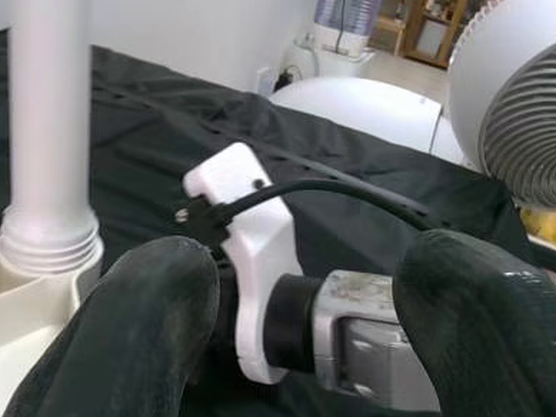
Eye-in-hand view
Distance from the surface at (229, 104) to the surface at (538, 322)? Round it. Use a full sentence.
The straight-line distance between the surface at (538, 322) and the surface at (229, 104) is 63 centimetres.
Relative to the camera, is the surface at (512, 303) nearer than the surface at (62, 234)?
Yes
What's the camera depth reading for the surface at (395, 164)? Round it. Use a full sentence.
The surface at (395, 164) sits 63 centimetres from the camera.
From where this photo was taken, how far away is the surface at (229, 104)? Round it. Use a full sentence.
The camera is separated from the surface at (229, 104) by 67 centimetres.
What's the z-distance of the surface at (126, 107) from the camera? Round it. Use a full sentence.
The surface at (126, 107) sits 62 centimetres from the camera.
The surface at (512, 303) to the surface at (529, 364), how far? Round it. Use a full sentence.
Measured in 3D, the distance from the surface at (512, 303) to the surface at (529, 364) is 1 centimetre.
